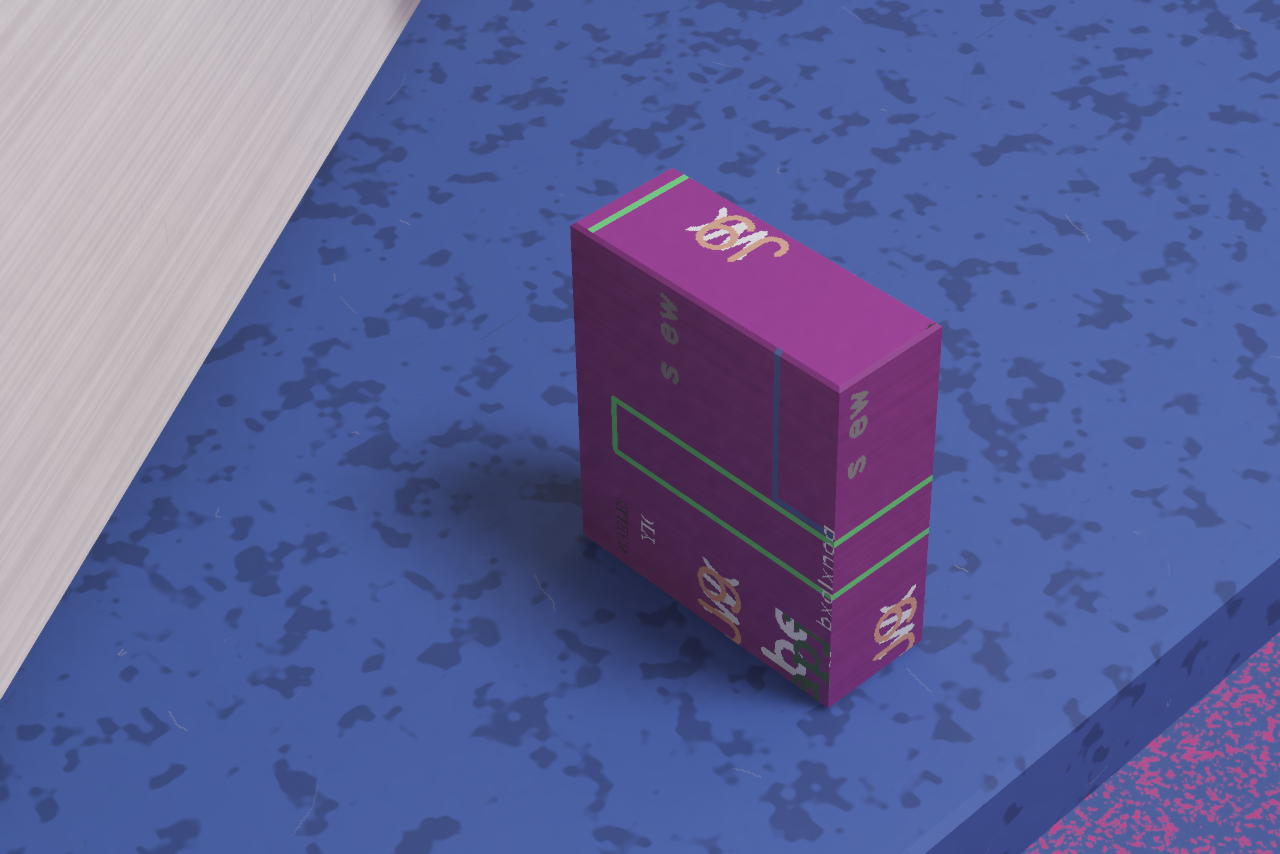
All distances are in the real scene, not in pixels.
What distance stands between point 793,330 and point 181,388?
0.411 feet

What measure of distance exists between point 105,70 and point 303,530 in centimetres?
21.7

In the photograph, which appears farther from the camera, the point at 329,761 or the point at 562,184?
the point at 562,184

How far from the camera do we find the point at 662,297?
520 mm

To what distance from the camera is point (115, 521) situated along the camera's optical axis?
590 mm

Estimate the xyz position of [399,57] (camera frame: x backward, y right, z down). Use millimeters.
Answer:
(-725, -63, -96)

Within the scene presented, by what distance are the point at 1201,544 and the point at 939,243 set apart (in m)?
0.115

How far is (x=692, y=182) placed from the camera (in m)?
0.540

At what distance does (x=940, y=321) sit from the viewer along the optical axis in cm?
63.7

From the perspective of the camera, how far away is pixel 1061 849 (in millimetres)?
1598

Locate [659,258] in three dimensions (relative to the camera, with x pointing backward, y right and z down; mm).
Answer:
(-522, 4, -32)

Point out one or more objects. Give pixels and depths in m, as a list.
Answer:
- box [755, 431]: 0.517 m

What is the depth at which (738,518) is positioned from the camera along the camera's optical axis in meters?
0.536

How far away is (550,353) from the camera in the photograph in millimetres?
631

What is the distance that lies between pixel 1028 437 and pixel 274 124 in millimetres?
218

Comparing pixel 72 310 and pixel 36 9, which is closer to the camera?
pixel 36 9

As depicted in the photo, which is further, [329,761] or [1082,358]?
[1082,358]

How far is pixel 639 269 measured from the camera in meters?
0.521
